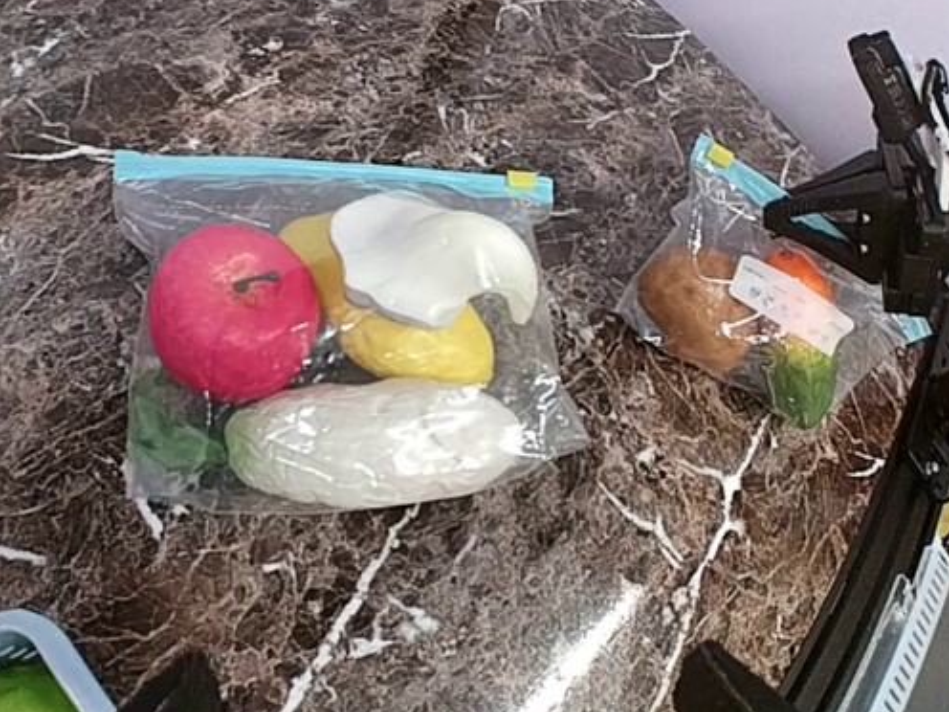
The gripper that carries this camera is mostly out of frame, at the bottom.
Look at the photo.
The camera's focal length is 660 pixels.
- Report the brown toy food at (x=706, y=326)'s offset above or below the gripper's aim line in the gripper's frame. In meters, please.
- down: 0.052 m
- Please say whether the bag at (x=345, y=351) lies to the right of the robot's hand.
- no
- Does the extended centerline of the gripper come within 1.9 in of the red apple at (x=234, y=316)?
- no
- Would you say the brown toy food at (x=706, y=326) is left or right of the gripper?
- right
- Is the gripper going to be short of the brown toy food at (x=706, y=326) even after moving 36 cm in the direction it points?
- no
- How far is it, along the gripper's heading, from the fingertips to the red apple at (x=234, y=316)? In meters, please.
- around 0.171 m
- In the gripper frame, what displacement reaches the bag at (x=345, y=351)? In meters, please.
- left: 0.046 m, down: 0.039 m, forward: 0.208 m
